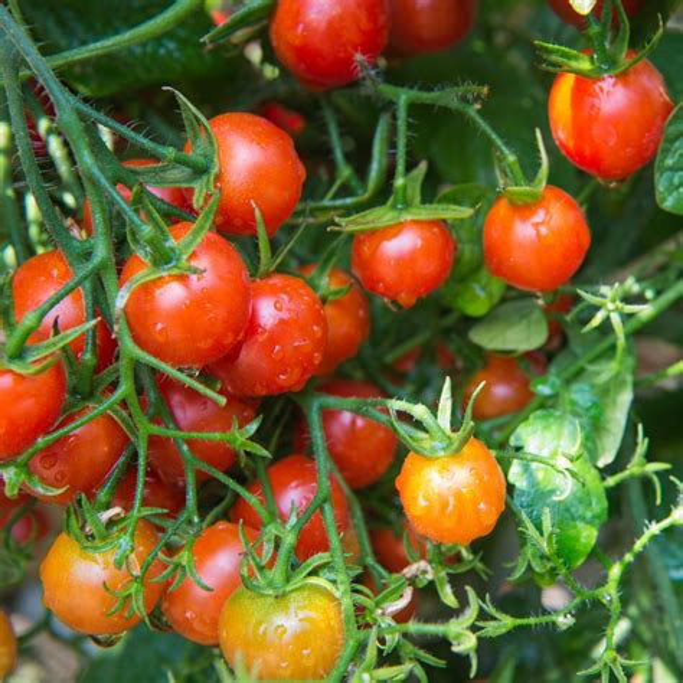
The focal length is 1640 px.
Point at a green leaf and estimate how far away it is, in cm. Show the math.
Position in the image: (556, 487)
Edges: (538, 411), (582, 561)
Size in the image = √((582 - 538)² + (561 - 411)²) = 156 px
True size ≈ 3.6 cm
Distance from the camera = focal length · true size / size in the image = 1640 · 3.6 / 156 = 37.8 cm
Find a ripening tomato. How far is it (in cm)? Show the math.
Position in the image: (190, 304)
Edges: (146, 350), (238, 254)
Size in the image = √((238 - 146)² + (350 - 254)²) = 133 px
True size ≈ 2.7 cm
Distance from the camera = focal length · true size / size in the image = 1640 · 2.7 / 133 = 33.3 cm
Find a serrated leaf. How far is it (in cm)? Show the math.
Position in the image: (512, 327)
Edges: (470, 337), (546, 320)
Size in the image = √((546 - 470)² + (337 - 320)²) = 78 px
True size ≈ 2.0 cm
Distance from the camera = focal length · true size / size in the image = 1640 · 2.0 / 78 = 42.1 cm
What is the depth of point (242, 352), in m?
0.35
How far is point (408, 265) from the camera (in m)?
0.38
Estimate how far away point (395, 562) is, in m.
0.41
